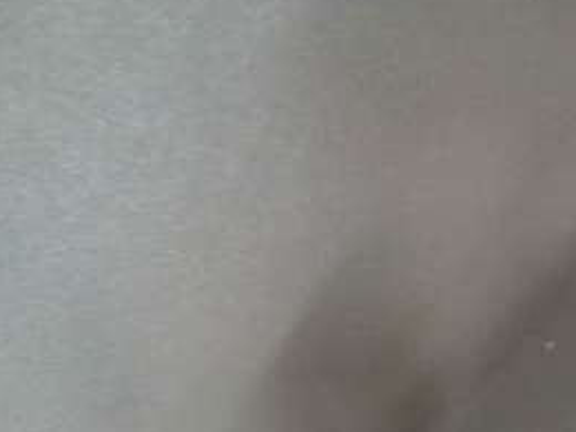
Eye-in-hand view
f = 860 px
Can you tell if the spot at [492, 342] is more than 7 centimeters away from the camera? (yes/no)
yes
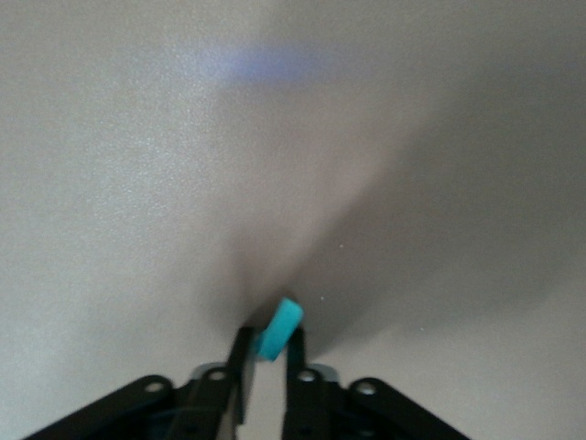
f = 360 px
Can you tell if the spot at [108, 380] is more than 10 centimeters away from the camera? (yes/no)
yes
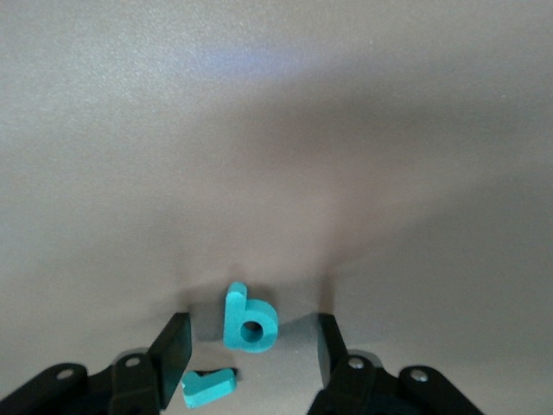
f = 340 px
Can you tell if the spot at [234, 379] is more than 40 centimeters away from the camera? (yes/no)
no
